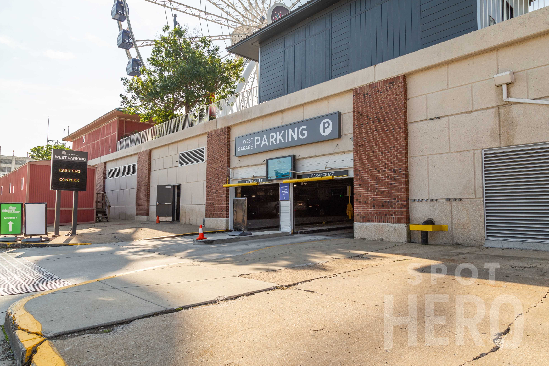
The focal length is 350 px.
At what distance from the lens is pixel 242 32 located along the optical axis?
113ft

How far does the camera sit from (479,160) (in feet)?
32.2

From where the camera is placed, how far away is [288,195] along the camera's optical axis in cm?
1549

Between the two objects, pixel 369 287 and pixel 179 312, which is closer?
pixel 179 312

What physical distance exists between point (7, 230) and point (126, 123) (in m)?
21.6

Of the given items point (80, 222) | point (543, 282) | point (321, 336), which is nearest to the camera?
point (321, 336)

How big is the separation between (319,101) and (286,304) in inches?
428

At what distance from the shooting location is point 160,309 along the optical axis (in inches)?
176

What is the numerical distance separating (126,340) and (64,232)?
15.7m

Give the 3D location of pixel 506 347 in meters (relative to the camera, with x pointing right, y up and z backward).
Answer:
(2.06, -1.46, -3.12)

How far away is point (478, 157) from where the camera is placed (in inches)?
388

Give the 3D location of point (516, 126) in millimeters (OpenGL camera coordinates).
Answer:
(6374, 1502, -9247)

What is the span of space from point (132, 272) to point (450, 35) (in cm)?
1206

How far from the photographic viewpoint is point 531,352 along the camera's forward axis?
2996mm

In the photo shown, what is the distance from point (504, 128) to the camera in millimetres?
9441

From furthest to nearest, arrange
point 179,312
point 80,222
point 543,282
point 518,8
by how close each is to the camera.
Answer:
point 80,222 → point 518,8 → point 543,282 → point 179,312

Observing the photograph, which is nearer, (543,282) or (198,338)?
(198,338)

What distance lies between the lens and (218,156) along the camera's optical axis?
751 inches

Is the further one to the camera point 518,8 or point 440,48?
point 518,8

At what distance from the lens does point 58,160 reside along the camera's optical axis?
49.2 feet

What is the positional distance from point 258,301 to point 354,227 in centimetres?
813

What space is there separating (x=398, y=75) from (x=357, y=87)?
1.58m

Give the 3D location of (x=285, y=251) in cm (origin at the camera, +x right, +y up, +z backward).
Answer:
(31, -194, -991)
